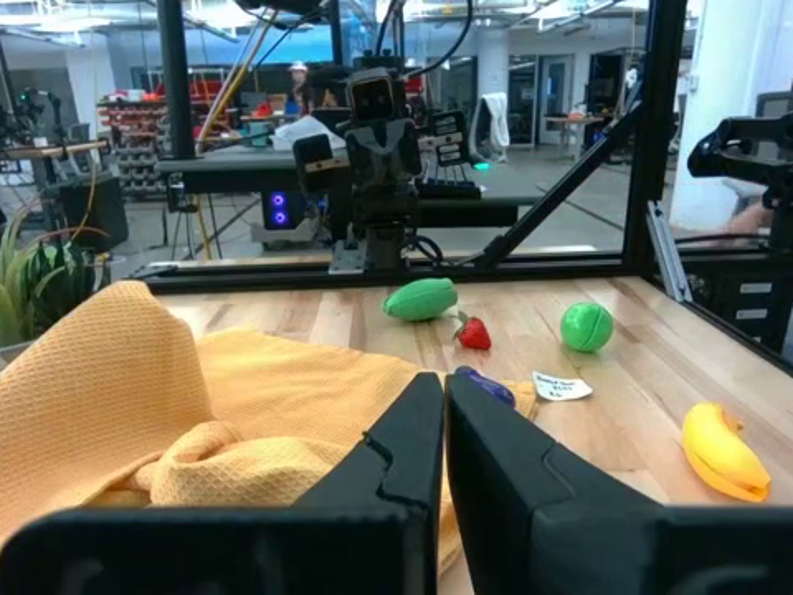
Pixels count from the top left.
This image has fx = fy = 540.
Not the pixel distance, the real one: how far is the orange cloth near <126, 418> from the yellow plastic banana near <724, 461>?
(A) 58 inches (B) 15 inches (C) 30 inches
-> (B) 15 inches
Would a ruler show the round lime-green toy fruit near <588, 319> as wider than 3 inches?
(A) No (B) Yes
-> (A) No
